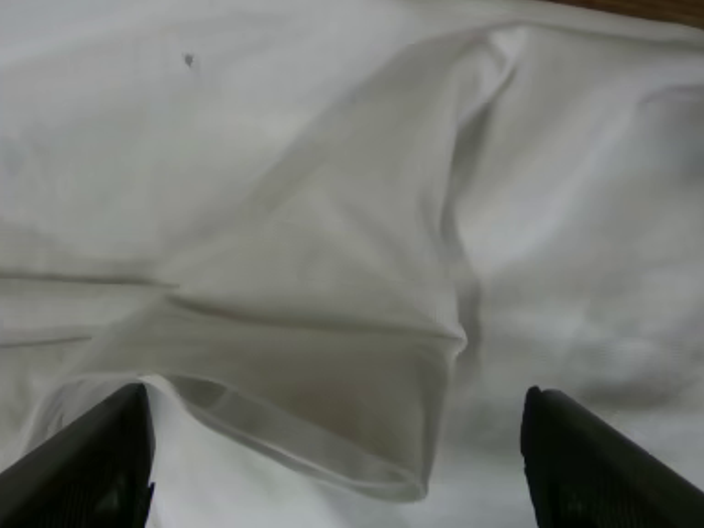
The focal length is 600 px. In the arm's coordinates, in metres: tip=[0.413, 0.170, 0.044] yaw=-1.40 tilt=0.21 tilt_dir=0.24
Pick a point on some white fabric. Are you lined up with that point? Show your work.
White fabric: at (345, 200)
Where the gripper would land: (353, 308)
Error right in the picture ≈ -0.002 m
Error up in the picture ≈ 0.026 m
Picture right, in the arm's axes = (cos(yaw), sin(yaw)) = (cos(-1.40), sin(-1.40)) = (0.170, -0.985)
Picture up, in the arm's axes = (-sin(yaw), cos(yaw)) = (0.985, 0.170)
Move = error right · picture right + error up · picture up = -0.002 · (0.170, -0.985) + 0.026 · (0.985, 0.170) = (0.025, 0.006) m
Target = tip + move = (0.413, 0.170) + (0.025, 0.006) = (0.438, 0.176) m
Length of the move = √(0.025² + 0.006²) = 0.026 m
Lined up (within 0.02 m)? 0.026 ≥ 0.02, so no
